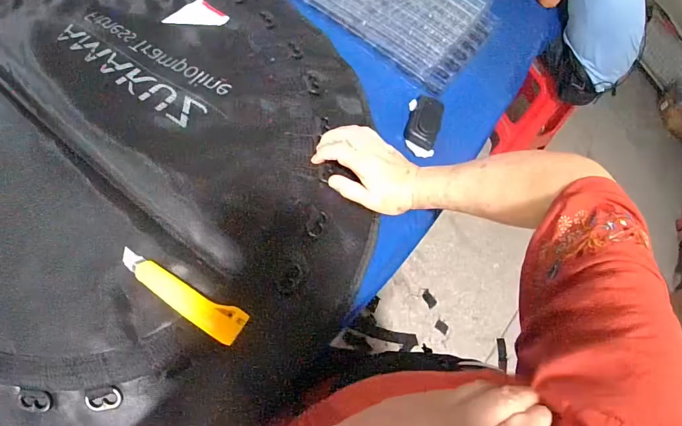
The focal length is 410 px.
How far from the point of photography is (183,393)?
376mm

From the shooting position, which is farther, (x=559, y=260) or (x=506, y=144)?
(x=506, y=144)

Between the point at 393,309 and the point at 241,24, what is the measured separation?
3.192 ft

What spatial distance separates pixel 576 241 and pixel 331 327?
0.296 m

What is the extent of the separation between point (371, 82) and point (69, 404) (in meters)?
0.603

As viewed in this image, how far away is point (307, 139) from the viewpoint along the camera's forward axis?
0.552 meters

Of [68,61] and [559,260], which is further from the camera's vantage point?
[68,61]

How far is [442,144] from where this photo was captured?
62.1cm

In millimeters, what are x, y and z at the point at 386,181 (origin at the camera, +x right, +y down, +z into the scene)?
(59, -40, 529)

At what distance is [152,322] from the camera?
389 millimetres

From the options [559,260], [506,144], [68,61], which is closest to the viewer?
[559,260]

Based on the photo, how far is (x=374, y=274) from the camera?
1.668ft

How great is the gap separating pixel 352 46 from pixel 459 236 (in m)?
0.997

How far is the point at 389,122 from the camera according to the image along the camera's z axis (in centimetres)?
60.6

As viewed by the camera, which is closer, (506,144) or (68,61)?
(68,61)

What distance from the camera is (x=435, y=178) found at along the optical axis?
49.0cm

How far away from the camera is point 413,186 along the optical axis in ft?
1.712

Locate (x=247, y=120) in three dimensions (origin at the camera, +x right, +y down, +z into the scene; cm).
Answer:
(-12.6, -12.6, 53.2)

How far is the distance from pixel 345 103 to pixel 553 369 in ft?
1.600

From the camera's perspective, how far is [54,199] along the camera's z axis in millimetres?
388

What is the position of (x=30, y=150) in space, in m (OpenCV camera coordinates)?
(-0.389, -0.076, 0.399)

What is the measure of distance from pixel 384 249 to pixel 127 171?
0.336m

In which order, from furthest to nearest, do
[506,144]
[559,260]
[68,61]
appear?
1. [506,144]
2. [68,61]
3. [559,260]
